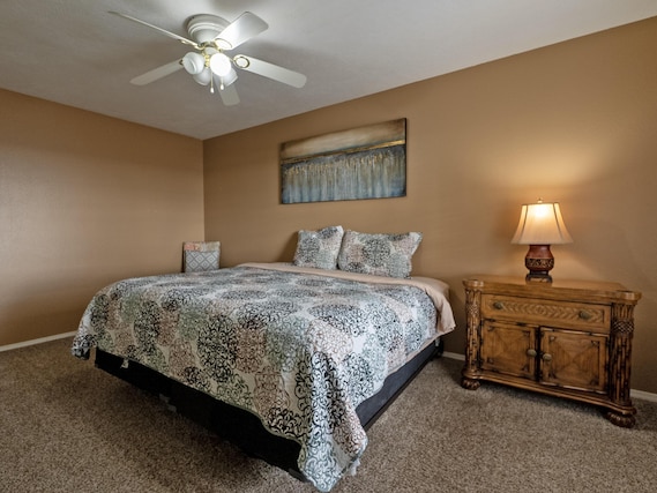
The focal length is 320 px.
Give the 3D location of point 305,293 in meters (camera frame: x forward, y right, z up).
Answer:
(2.02, -0.15, -0.30)

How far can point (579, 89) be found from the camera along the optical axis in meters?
2.40

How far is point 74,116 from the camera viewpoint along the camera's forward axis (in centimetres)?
340

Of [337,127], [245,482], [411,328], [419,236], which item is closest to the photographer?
[245,482]

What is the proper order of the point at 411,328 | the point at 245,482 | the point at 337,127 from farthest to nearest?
the point at 337,127
the point at 411,328
the point at 245,482

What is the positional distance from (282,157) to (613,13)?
9.86ft

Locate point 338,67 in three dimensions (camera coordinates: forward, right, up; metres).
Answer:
(2.71, 0.08, 1.50)

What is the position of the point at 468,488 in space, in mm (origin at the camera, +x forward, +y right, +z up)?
(1434, 603, -1054)

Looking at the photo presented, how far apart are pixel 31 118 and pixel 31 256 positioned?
1.39m

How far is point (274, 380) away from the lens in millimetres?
1334

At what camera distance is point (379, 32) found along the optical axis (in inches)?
88.4

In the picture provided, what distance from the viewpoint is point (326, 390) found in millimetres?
1251

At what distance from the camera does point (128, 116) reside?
371 centimetres

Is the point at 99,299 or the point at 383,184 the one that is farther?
the point at 383,184

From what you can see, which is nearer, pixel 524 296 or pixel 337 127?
pixel 524 296

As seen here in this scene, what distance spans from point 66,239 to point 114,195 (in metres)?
0.72

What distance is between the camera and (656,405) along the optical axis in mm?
2154

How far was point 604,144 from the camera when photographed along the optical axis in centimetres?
234

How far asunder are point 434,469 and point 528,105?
102 inches

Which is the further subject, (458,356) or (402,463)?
(458,356)

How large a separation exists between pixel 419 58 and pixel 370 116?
30.6 inches

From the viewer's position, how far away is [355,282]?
2.54m

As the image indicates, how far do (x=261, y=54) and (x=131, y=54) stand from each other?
1.00 meters
